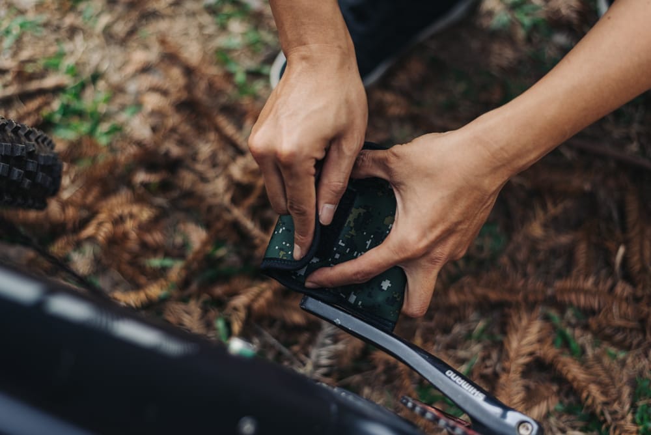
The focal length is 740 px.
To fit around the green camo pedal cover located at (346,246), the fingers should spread 107mm.
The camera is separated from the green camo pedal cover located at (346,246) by 578mm.
